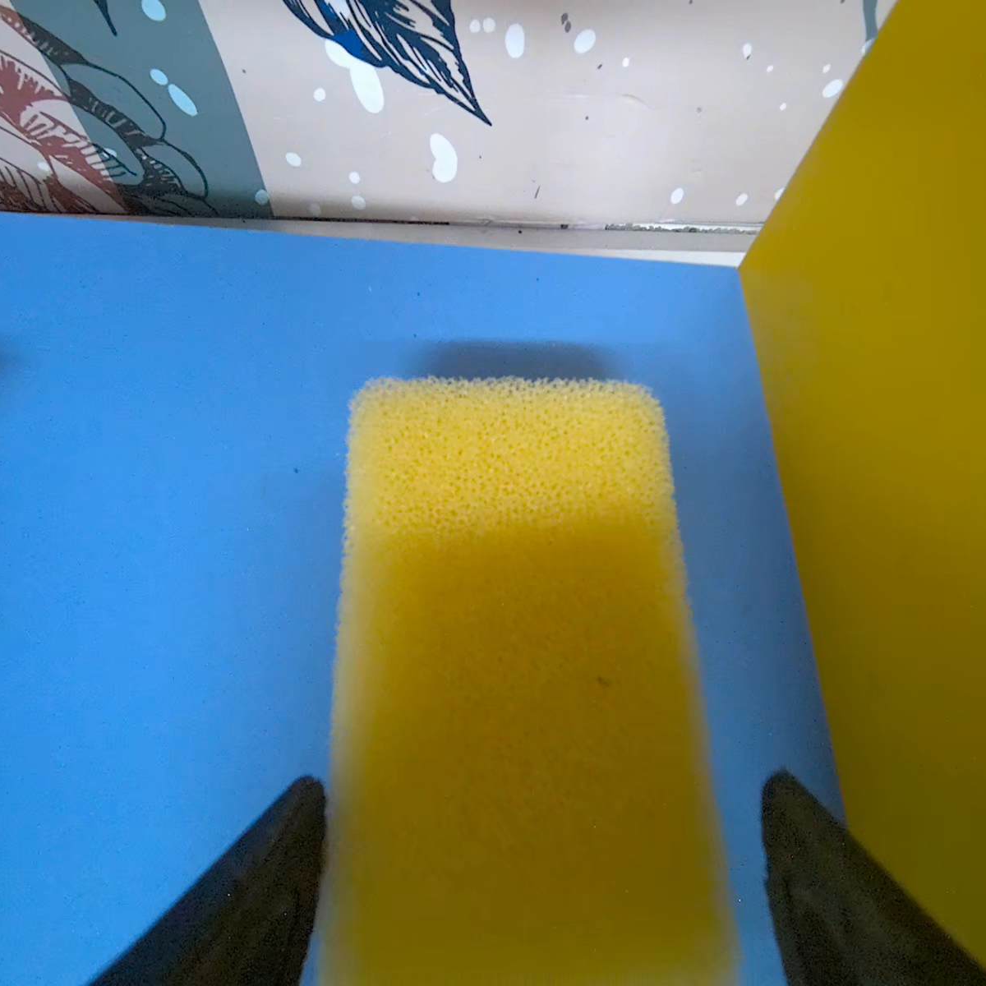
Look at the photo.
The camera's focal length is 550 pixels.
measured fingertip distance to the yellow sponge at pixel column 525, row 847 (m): 0.007
